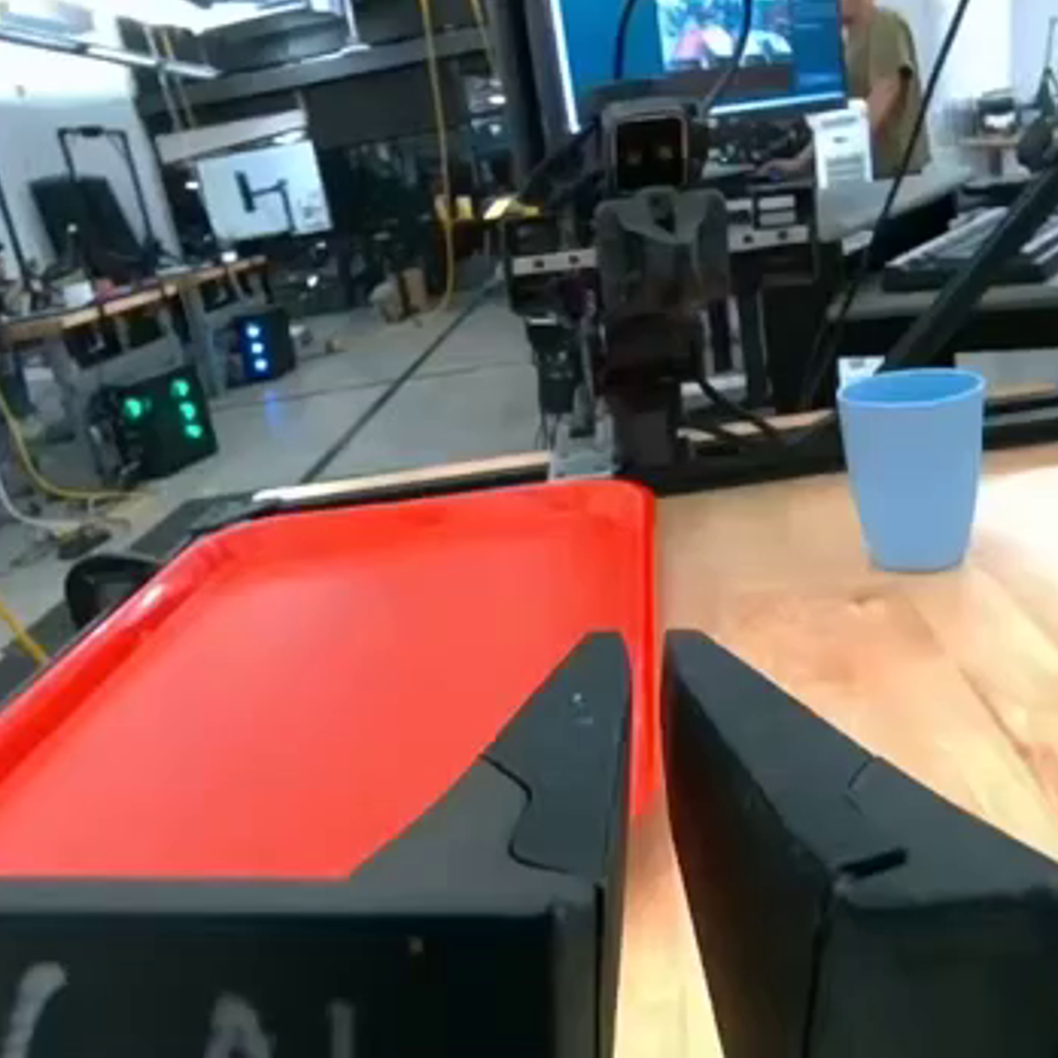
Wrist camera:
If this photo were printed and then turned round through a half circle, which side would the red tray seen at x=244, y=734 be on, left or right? right
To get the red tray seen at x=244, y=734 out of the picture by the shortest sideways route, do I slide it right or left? left
